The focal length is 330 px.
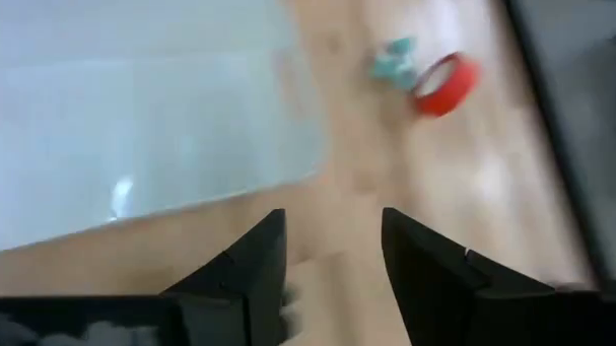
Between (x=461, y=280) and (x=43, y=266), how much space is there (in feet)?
0.818

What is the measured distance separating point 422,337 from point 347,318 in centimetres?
22.7

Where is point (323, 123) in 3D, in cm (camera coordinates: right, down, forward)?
(1.4, -4.6, 30.9)

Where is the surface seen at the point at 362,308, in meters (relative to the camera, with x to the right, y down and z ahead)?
(0.049, 0.122, 0.296)

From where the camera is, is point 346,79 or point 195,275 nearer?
point 195,275

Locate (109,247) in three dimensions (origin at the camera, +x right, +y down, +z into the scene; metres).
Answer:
(-0.135, 0.050, 0.225)

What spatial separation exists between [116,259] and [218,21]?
20.4 centimetres

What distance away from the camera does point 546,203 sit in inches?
15.81

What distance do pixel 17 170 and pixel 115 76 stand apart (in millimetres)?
89

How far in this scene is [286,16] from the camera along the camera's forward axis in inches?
12.57

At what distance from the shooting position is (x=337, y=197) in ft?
0.981

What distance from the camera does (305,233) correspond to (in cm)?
28.7

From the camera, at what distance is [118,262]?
0.225 meters

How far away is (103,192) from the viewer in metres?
0.228

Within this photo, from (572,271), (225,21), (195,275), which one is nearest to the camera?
(195,275)

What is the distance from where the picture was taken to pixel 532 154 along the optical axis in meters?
0.409

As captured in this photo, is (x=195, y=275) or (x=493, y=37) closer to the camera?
(x=195, y=275)

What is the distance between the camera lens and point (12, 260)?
8.06 inches

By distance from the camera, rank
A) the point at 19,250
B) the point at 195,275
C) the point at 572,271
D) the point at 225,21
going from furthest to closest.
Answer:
the point at 572,271, the point at 225,21, the point at 19,250, the point at 195,275

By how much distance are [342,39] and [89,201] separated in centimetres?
26.7

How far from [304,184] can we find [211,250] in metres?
0.094

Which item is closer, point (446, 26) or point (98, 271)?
point (98, 271)

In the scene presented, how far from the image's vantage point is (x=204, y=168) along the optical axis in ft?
0.840
